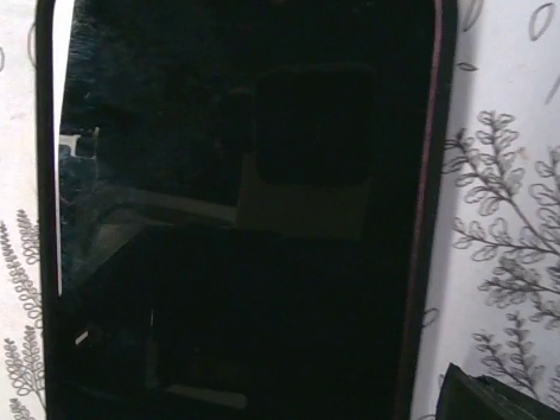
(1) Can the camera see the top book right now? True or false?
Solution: false
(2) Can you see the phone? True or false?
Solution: true
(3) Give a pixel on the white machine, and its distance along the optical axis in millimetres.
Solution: I can't see the white machine here.
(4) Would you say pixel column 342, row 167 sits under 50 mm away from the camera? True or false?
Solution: false
